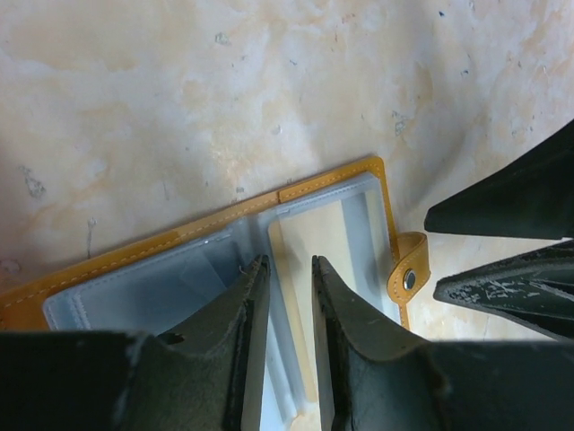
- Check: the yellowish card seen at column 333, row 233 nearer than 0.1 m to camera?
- No
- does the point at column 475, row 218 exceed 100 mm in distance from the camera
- Yes
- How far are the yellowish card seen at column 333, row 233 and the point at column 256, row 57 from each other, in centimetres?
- ~8.2 cm
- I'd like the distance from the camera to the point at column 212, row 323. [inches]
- About 3.3 in from the camera.
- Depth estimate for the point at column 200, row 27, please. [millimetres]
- Depth: 135 mm.
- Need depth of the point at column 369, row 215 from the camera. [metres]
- Roughly 0.186 m from the viewpoint.
